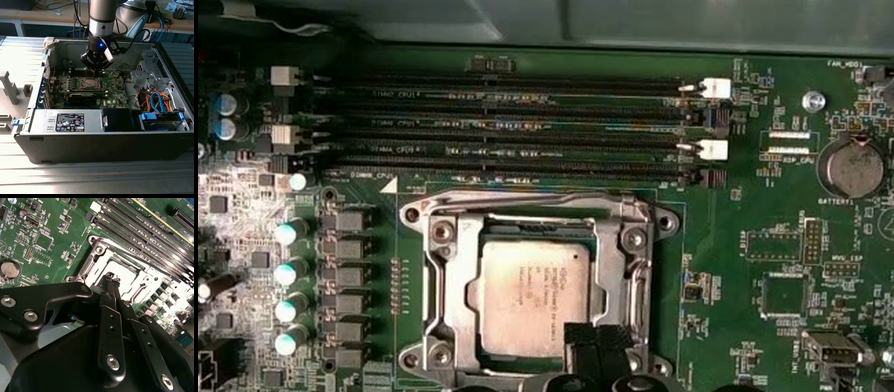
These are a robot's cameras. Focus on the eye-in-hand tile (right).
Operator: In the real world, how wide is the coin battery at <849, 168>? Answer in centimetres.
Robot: 2.3 cm
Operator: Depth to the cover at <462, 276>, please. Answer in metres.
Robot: 0.197 m
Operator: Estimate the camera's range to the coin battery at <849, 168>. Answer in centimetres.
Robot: 19.3 cm
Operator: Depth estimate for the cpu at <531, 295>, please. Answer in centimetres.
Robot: 19.6 cm
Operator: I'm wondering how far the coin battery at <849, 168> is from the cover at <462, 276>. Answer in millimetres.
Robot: 144 mm
